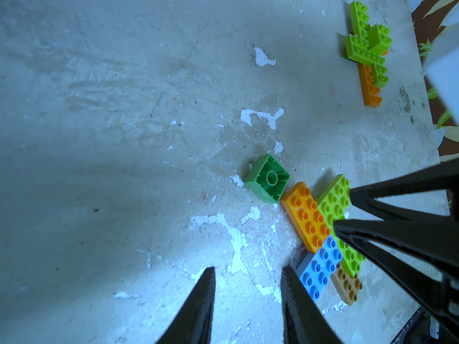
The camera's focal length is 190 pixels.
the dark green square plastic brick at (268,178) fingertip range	101 millimetres
